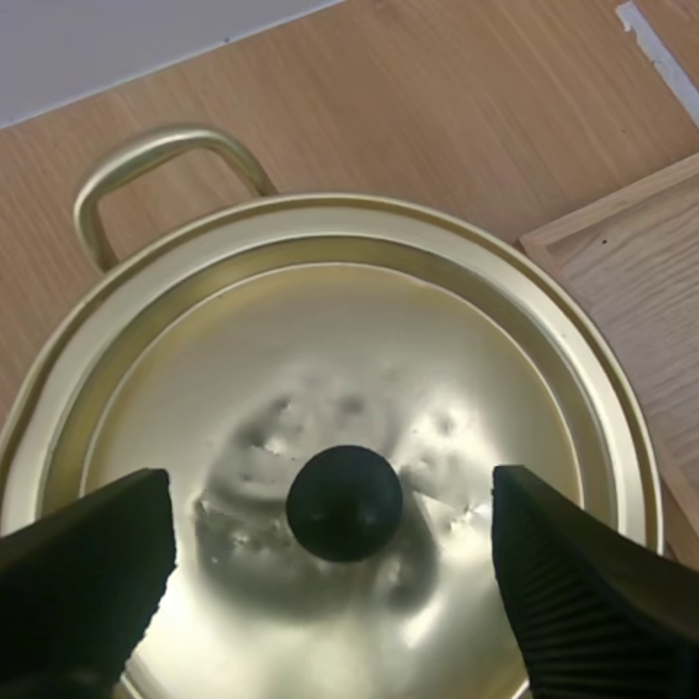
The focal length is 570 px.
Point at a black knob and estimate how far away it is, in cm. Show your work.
Location: (344, 508)
Endpoints: (319, 557), (372, 451)
Apparent span = √((372 - 319)² + (557 - 451)²) = 119 px
True span ≈ 2.5 cm
Distance from the camera = focal length × true span / apparent span = 570 × 2.5 / 119 = 12.0 cm
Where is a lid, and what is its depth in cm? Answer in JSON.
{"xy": [289, 328], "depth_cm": 15.8}
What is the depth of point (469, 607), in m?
0.14
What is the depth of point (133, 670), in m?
0.14
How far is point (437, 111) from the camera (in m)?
0.26
